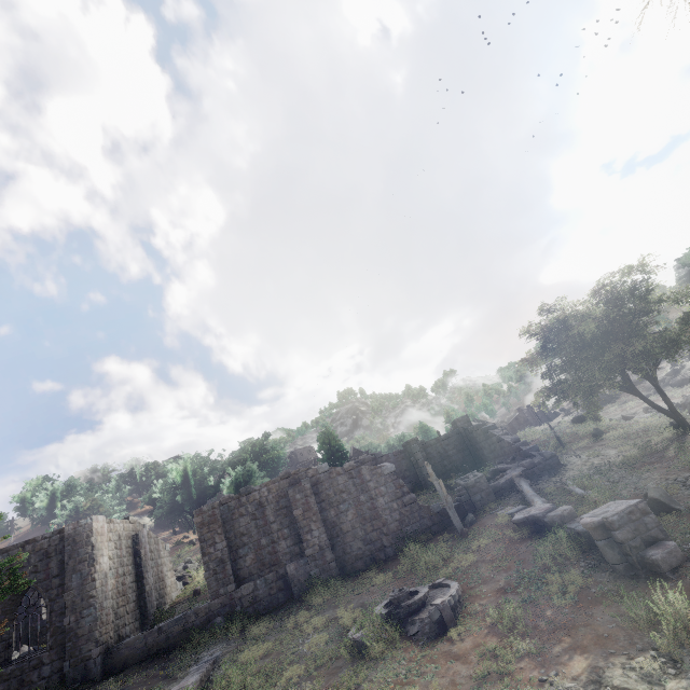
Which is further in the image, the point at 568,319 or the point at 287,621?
the point at 568,319

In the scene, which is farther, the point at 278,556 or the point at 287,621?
the point at 278,556

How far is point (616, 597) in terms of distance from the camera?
873 centimetres

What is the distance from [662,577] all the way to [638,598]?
1.10 meters

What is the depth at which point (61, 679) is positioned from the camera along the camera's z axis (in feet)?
49.7

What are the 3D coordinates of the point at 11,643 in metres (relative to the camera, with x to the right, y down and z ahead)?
(-15.32, 13.68, 15.84)

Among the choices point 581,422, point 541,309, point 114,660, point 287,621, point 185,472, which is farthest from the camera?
point 185,472

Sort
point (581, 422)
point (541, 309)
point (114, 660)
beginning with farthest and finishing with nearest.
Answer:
point (581, 422)
point (541, 309)
point (114, 660)

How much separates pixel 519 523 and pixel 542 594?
13.8ft

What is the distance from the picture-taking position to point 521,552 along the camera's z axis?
42.1 feet

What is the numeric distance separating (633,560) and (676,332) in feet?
48.7

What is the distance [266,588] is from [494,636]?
12.2m

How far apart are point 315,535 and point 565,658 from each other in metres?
12.7

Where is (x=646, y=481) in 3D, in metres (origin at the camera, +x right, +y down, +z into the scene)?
(12.49, 5.65, 14.30)

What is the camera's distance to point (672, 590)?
26.0ft

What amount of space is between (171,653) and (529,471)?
65.8 ft

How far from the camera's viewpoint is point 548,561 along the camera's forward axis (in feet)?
36.7

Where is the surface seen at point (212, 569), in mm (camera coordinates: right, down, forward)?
(-6711, 11423, 17531)

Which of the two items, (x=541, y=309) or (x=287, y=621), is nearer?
(x=287, y=621)

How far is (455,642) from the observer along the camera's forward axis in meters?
9.59

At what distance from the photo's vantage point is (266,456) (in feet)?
199

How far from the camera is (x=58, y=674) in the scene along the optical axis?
15211 mm

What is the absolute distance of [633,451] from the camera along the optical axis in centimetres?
1744
